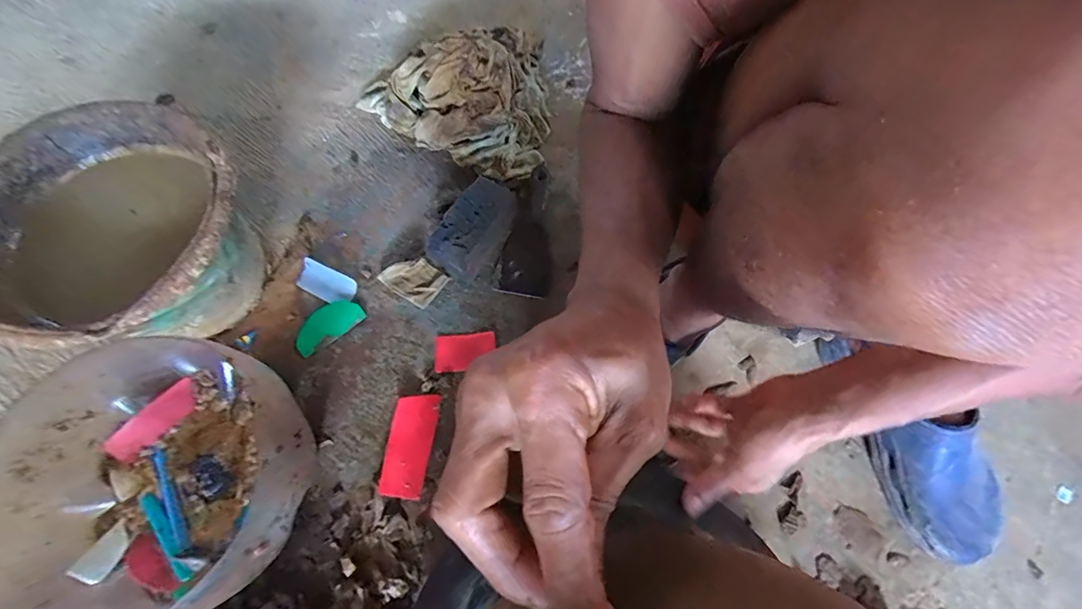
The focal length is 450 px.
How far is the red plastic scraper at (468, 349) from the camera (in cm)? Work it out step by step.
Opposite edges: (434, 352), (495, 347)
True size ≈ 7.5 cm
Size in pixels = sqrt((495 - 434)^2 + (352 - 347)^2) = 61 px
Depth = focal length * true size / size in pixels = 450 * 7.5 / 61 = 55.3 cm
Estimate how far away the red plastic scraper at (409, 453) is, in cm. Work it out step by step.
Opposite edges: (420, 395), (397, 498)
True size ≈ 11.8 cm
Size in pixels = sqrt((420 - 397)^2 + (498 - 395)^2) = 106 px
Depth = focal length * true size / size in pixels = 450 * 11.8 / 106 = 50.1 cm
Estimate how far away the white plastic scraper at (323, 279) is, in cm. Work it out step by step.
Opposite edges: (301, 272), (354, 297)
True size ≈ 7.4 cm
Size in pixels = sqrt((354 - 301)^2 + (297 - 272)^2) = 59 px
Depth = focal length * true size / size in pixels = 450 * 7.4 / 59 = 56.4 cm
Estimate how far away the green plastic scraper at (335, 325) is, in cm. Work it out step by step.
Opposite edges: (295, 346), (360, 305)
True size ≈ 9.5 cm
Size in pixels = sqrt((360 - 295)^2 + (346 - 305)^2) = 77 px
Depth = focal length * true size / size in pixels = 450 * 9.5 / 77 = 55.5 cm
